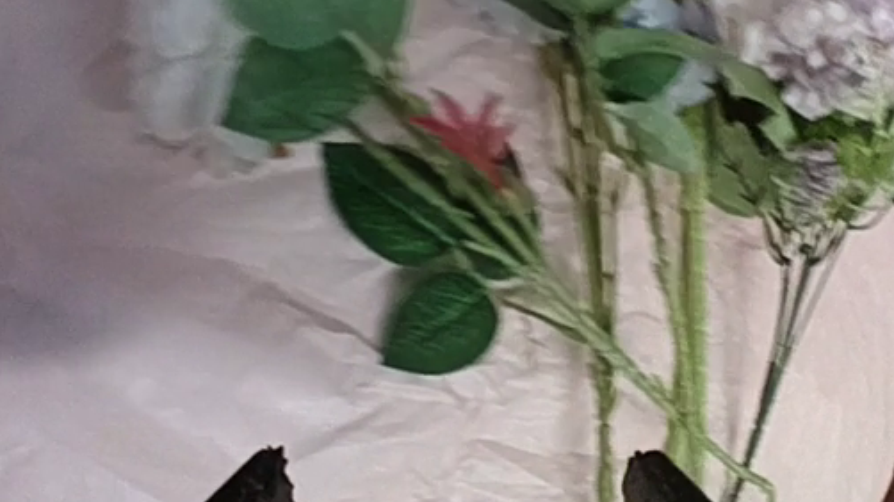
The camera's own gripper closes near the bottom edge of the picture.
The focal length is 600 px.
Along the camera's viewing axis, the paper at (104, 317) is 150 mm out.
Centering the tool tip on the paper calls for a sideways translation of 102 mm to the left.
